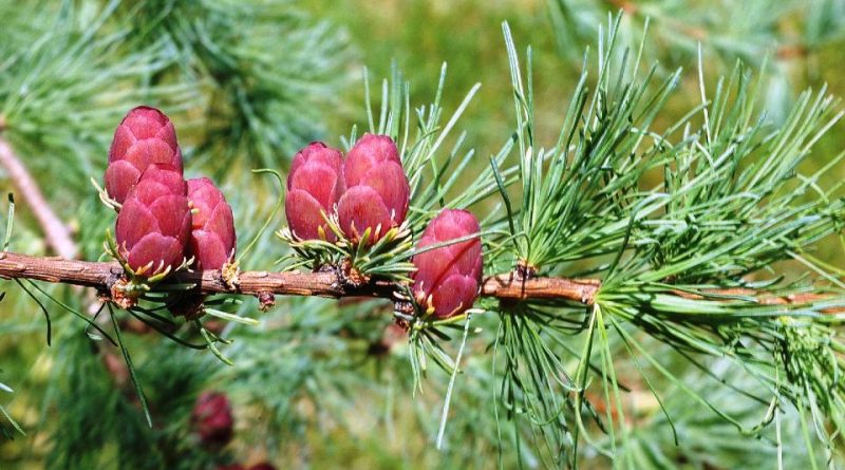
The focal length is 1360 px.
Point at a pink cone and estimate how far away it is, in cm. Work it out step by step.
Location: (373, 188)
Edges: (368, 241), (379, 135)
Apparent size = sqrt((379 - 368)**2 + (241 - 135)**2) = 107 px
Physical size ~ 1.4 cm
Distance = focal length * physical size / apparent size = 1360 * 1.4 / 107 = 17.8 cm
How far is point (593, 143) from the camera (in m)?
0.194
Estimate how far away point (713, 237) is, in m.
0.202
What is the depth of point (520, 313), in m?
0.203
